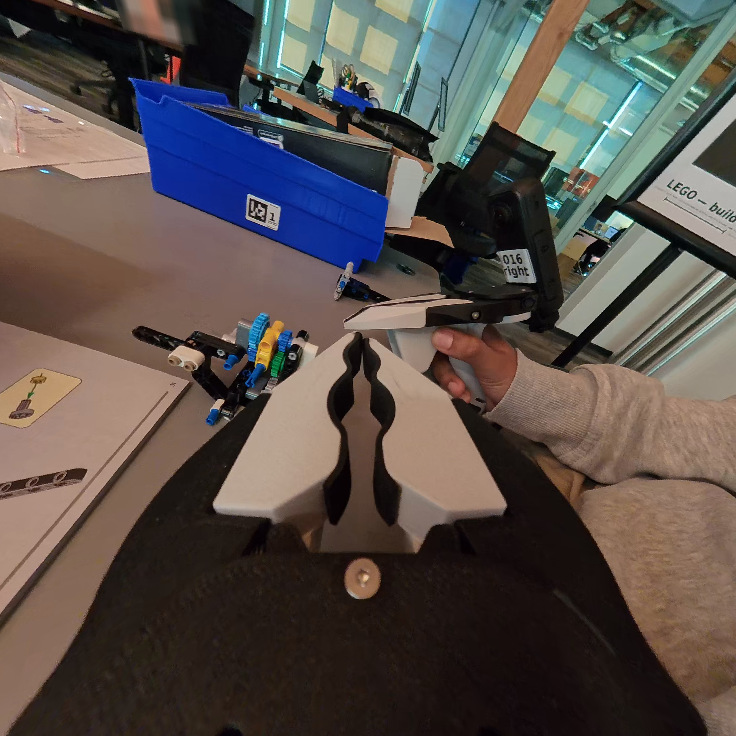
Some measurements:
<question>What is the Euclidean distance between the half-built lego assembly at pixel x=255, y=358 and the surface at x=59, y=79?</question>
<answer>432.7 centimetres.</answer>
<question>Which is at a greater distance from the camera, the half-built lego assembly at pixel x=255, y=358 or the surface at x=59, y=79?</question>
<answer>The surface at x=59, y=79.</answer>
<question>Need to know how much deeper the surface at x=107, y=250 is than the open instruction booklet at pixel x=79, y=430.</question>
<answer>11.2 centimetres.</answer>
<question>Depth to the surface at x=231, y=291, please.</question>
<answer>29.0 centimetres.</answer>
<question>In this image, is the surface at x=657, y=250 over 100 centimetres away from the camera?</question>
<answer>Yes.</answer>
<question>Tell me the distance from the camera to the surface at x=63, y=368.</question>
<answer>17.3 centimetres.</answer>
